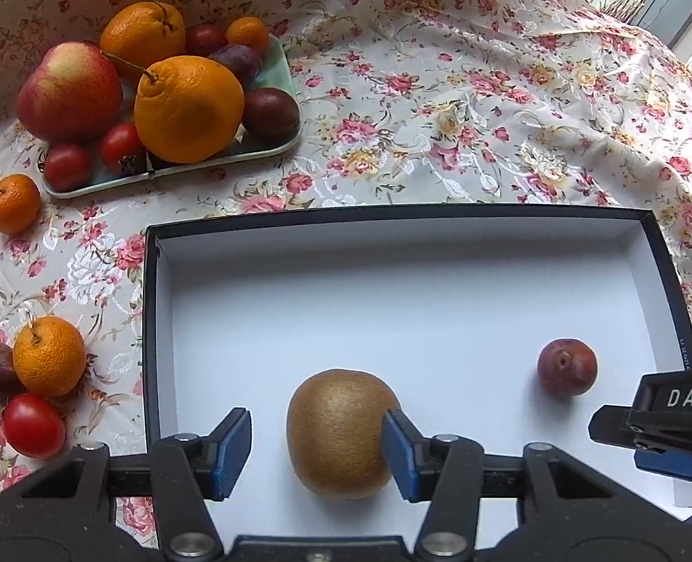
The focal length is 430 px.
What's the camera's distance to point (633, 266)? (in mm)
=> Approx. 268 mm.
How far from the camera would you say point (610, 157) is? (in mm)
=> Approx. 296 mm.
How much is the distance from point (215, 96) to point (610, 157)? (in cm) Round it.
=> Approx. 30 cm.
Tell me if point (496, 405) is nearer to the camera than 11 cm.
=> No.
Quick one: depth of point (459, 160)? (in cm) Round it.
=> Approx. 29 cm.
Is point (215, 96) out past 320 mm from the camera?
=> No.
